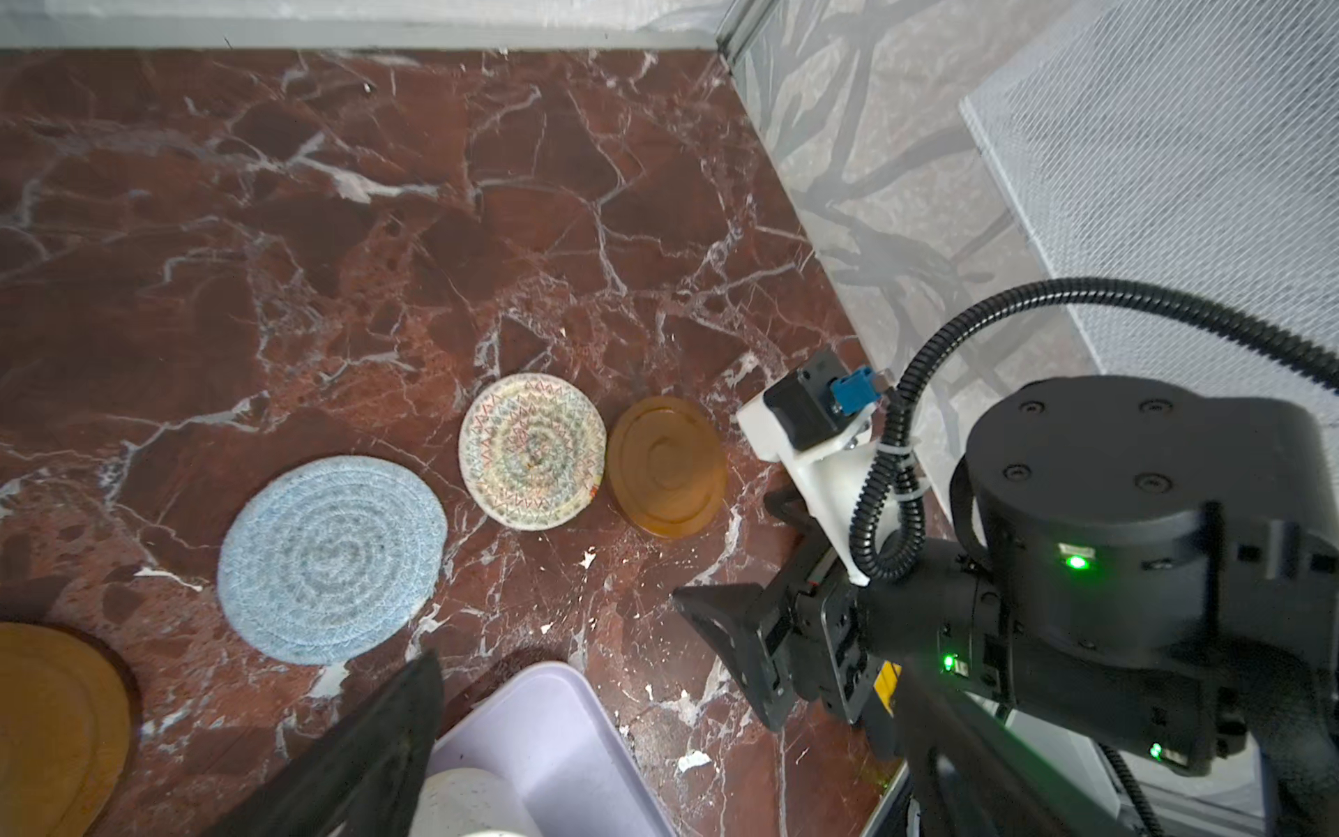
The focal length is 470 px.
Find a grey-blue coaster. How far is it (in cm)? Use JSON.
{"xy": [332, 545], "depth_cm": 26.7}
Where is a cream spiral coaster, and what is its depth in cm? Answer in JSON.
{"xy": [532, 431], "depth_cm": 33.8}
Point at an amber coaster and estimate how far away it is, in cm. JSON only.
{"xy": [667, 457], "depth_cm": 38.5}
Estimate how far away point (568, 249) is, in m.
0.396
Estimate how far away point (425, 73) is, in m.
0.371
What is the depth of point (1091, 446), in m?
0.128
